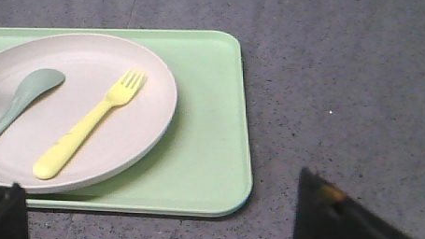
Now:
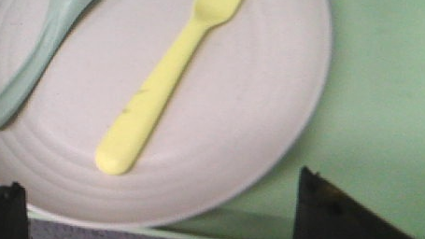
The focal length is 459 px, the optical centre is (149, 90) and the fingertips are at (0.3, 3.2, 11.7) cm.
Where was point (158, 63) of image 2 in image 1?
[80, 121]
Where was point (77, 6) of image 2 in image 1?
[33, 94]
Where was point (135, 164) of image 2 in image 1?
[59, 173]
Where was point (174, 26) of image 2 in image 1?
[92, 106]
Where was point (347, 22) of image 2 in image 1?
[193, 107]
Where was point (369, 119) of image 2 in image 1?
[202, 151]
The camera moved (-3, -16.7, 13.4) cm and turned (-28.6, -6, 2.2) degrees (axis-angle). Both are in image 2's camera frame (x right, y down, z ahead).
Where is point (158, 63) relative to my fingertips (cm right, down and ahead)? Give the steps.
In image 1: (80, 121)
Lens distortion: small
Without the rotation = (80, 121) rotated by (28.6, 6, -2.2) degrees = (122, -119)
Parallax in y = -119 - 63 = -182 px
Pixels from centre = -119 - 90 = -209 px
Depth = (focal length * move down - pixels from centre * move ahead) / parallax = (459 * (-16.7) - (-209) * 13.4) / (-182) = (-7665.3 - (-2800.6)) / (-182) = -4864.7 / (-182) = 26.7 cm
Right of the camera = (x - centre x) * depth / focal length = (158 - 149) * 26.7 / 459 = 0.5 cm
Down from the camera = (y - centre y) * depth / focal length = (63 - 90) * 26.7 / 459 = -1.6 cm
From the fingertips = (right, down, depth) - fingertips = (0.5, -1.6, 26.7) - (0.3, 3.2, 11.7) = (0.2, -4.8, 15.0) cm
Would closing now pinch that exact spot? no
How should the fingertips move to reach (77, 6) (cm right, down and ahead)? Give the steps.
In image 1: (33, 94)
Lens distortion: small
Without the rotation = (33, 94) rotated by (28.6, 6, -2.2) degrees = (68, -148)
Parallax in y = -148 - 6 = -154 px
Pixels from centre = -148 - 90 = -238 px
Depth = (focal length * move down - pixels from centre * move ahead) / parallax = (459 * (-16.7) - (-238) * 13.4) / (-154) = (-7665.3 - (-3189.2)) / (-154) = -4476.1 / (-154) = 29.1 cm
Right of the camera = (x - centre x) * depth / focal length = (77 - 149) * 29.1 / 459 = -4.6 cm
Down from the camera = (y - centre y) * depth / focal length = (6 - 90) * 29.1 / 459 = -5.3 cm
From the fingertips = (right, down, depth) - fingertips = (-4.6, -5.3, 29.1) - (0.3, 3.2, 11.7) = (-4.9, -8.5, 17.4) cm
Would closing now pinch that exact spot? no
